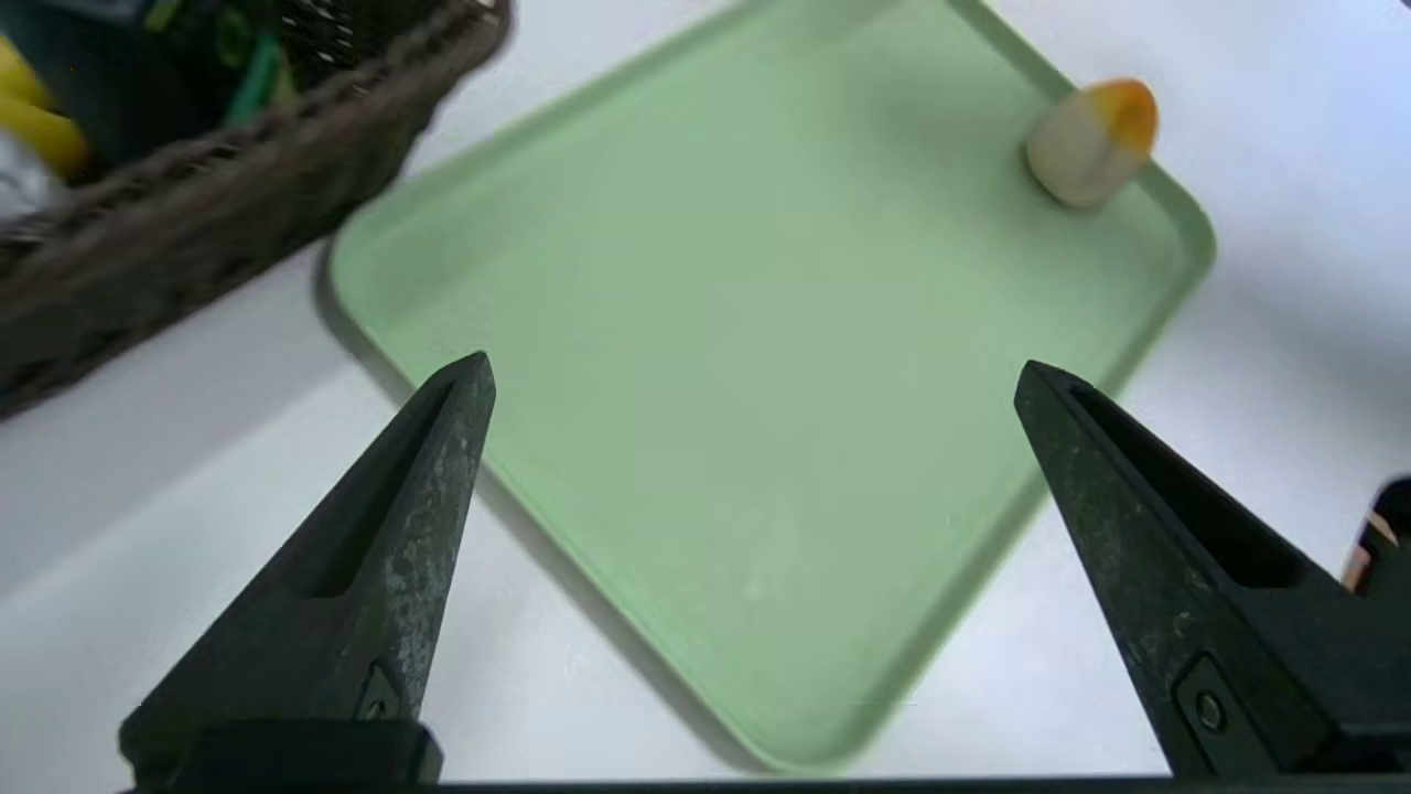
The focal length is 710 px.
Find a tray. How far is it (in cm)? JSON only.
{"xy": [718, 331], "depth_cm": 29.8}
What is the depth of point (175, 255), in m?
0.205
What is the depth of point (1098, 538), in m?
0.100
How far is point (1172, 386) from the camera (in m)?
0.351
